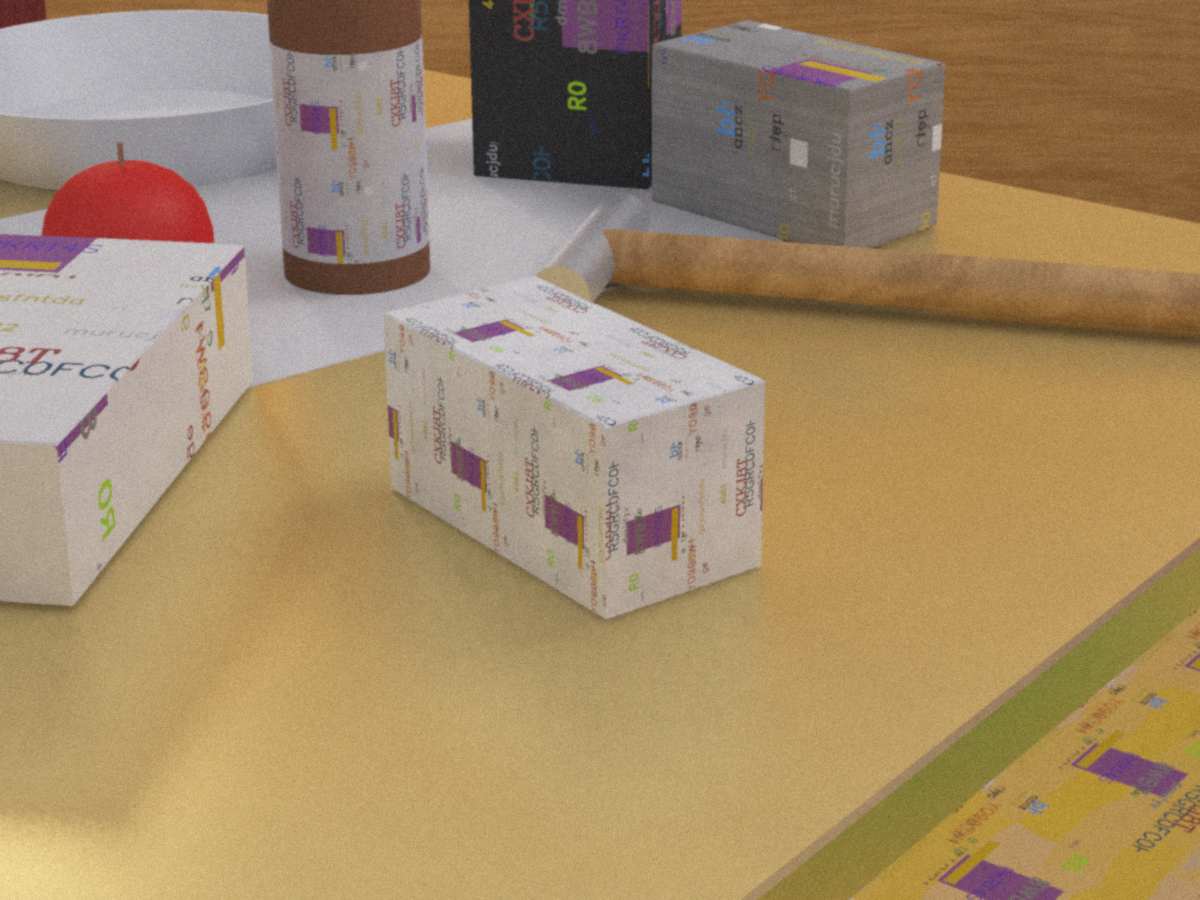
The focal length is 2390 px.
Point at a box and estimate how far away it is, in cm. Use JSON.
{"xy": [576, 442], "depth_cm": 77.6}
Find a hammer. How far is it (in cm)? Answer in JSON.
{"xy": [863, 275], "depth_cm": 104.8}
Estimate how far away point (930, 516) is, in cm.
86.1
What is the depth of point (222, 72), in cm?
139.7
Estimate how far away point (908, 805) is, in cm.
70.3
